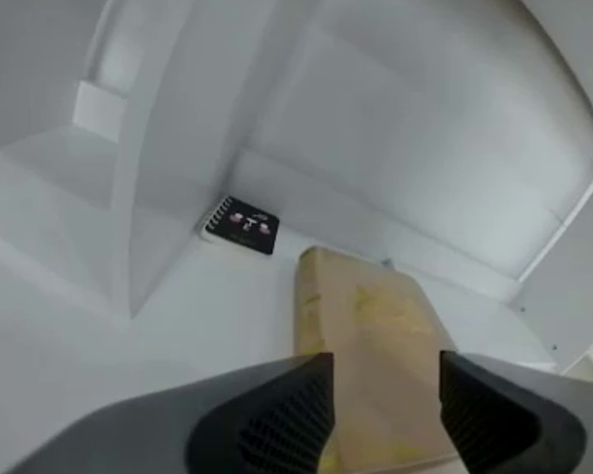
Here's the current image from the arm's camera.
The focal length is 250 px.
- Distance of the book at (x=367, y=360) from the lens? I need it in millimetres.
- Its depth is about 169 mm.
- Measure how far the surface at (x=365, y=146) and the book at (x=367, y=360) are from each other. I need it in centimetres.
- 29.6 cm or so.
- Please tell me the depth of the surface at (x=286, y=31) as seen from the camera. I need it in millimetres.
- The camera is 232 mm from the surface at (x=286, y=31).
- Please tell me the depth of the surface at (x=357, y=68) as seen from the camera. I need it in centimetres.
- About 29.7 cm.
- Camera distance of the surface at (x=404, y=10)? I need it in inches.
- Depth: 9.7 in.
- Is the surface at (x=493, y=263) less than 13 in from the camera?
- No.
